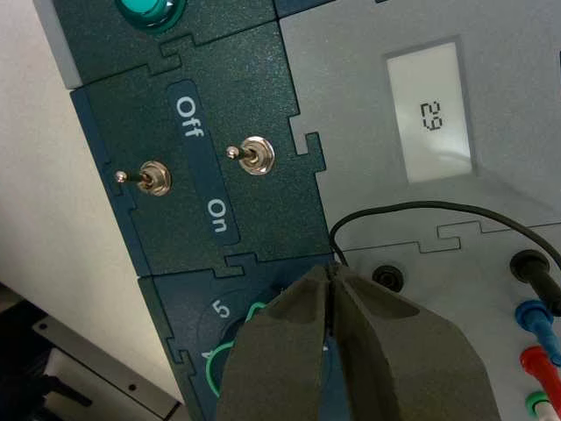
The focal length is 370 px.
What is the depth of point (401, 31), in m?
0.14
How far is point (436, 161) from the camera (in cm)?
14.9
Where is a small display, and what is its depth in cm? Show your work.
Pixel: (422, 70)
Edges: (420, 50), (443, 177)
Size in the image = sqrt((443 - 420)**2 + (177 - 50)**2) = 129 px
Actual size ~ 5.0 cm
Depth = focal length * actual size / size in the image = 370 * 5.0 / 129 = 14.3 cm
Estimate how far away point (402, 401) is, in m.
0.07
